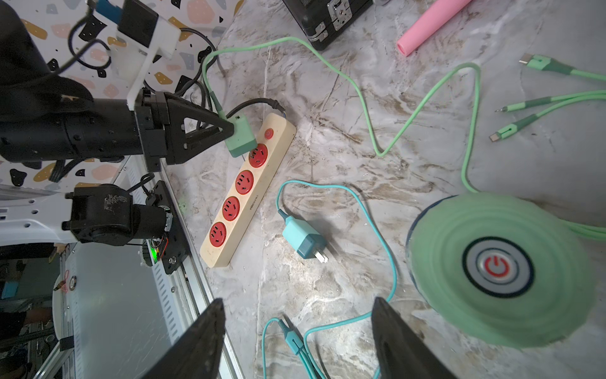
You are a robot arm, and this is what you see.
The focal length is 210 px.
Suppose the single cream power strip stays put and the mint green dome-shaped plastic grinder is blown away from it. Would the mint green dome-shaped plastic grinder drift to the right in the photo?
yes
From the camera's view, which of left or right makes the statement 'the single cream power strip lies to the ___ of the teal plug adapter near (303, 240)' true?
left
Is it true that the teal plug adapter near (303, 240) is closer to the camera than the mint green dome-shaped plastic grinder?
no
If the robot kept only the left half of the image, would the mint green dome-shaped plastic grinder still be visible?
no
